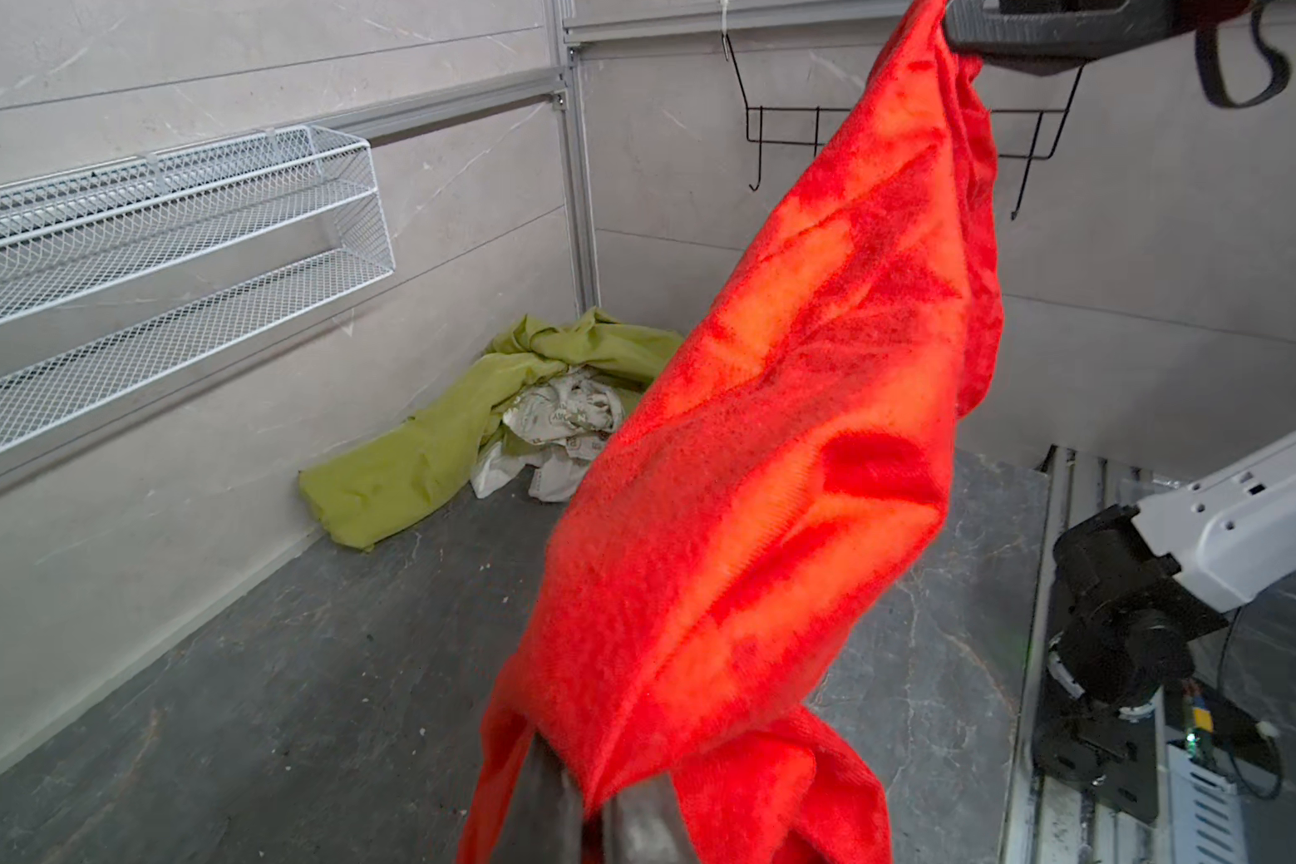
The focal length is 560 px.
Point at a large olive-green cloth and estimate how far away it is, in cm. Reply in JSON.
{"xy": [376, 487], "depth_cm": 67.9}
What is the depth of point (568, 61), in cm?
87.6
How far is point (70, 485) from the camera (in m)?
0.539
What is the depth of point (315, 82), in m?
0.618
